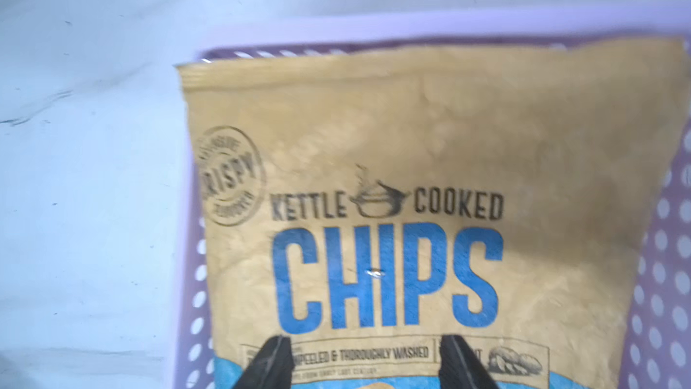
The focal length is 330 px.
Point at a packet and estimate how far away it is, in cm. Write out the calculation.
Location: (431, 189)
Edge pixels: (207, 263), (639, 247)
Span in the image = √((639 - 207)² + (263 - 247)²) = 432 px
True span ≈ 20.3 cm
Depth = focal length × true span / span in the image = 330 × 20.3 / 432 = 15.5 cm
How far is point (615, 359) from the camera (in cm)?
15.8
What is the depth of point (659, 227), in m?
0.156
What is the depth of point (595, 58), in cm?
13.2
